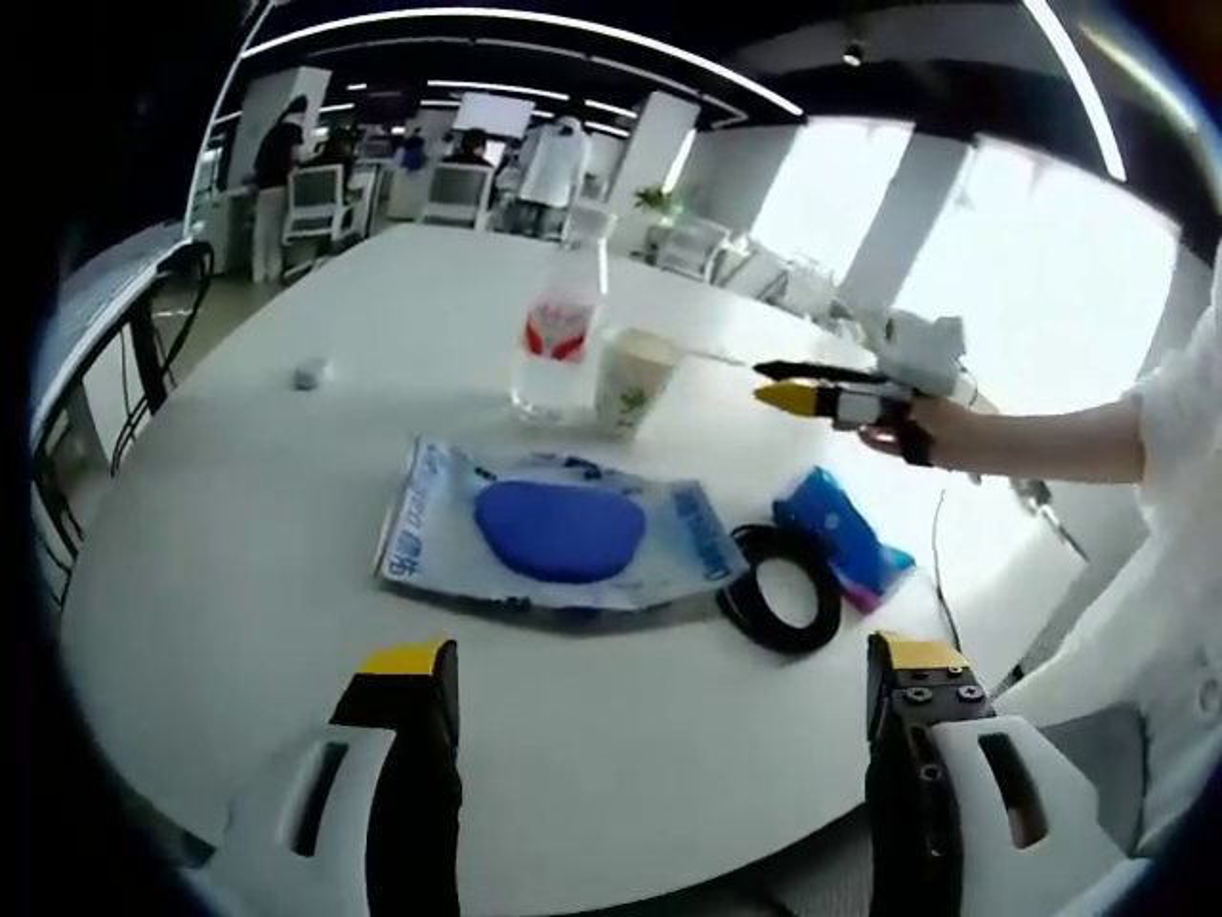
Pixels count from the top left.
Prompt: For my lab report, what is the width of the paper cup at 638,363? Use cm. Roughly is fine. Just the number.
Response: 5

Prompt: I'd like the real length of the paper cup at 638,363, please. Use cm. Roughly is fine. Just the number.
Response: 9

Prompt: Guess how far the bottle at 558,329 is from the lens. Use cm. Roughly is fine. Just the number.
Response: 27

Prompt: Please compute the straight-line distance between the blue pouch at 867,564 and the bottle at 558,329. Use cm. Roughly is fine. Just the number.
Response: 31

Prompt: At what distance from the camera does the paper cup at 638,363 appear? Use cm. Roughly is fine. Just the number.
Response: 30

